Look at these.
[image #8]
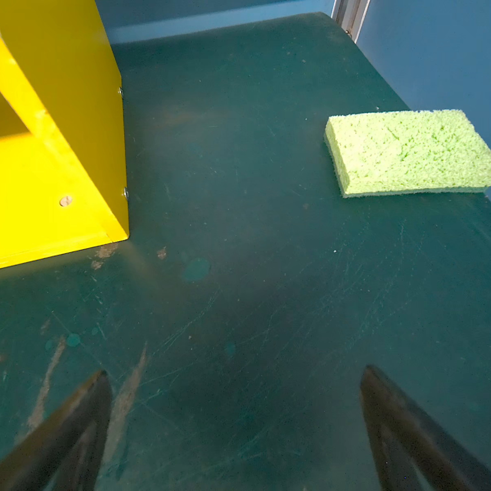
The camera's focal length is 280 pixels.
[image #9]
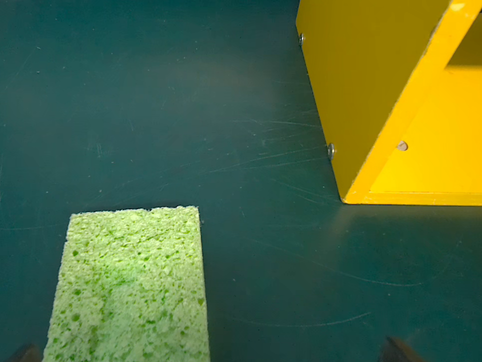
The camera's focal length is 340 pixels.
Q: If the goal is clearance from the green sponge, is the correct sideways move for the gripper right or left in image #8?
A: left
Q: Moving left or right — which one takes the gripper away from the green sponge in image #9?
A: right
